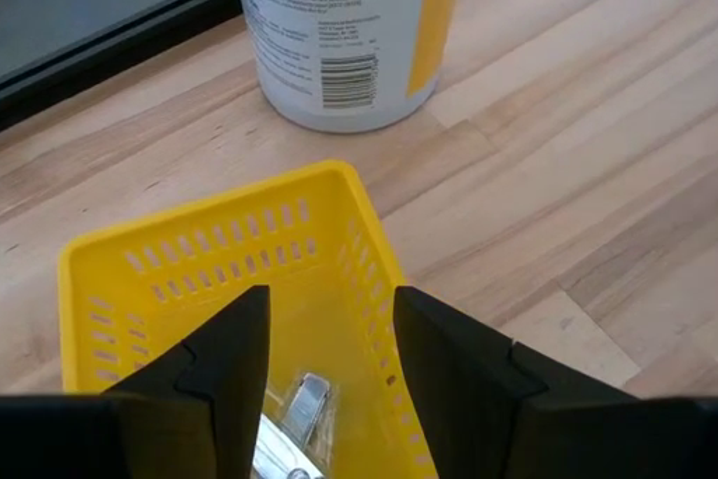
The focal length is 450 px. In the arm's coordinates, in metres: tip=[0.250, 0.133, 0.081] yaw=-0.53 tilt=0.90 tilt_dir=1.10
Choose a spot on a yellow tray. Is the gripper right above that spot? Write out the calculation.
Yellow tray: at (287, 234)
Going straight down, the gripper lands at: (333, 387)
Offset right in the picture ≈ -0.017 m
Offset up in the picture ≈ 0.057 m
Picture right, in the arm's axes = (cos(yaw), sin(yaw)) = (cos(-0.53), sin(-0.53)) = (0.863, -0.506)
Picture up, in the arm's axes = (-sin(yaw), cos(yaw)) = (0.506, 0.863)
Move = offset right * picture right + offset up * picture up = -0.017 * (0.863, -0.506) + 0.057 * (0.506, 0.863) = (0.014, 0.058) m
Target = tip + move = (0.250, 0.133) + (0.014, 0.058) = (0.264, 0.191) m
Length of the move = sqrt(0.014^2 + 0.058^2) = 0.060 m
Lined up (within 0.02 m)? 0.060 >= 0.02, so no
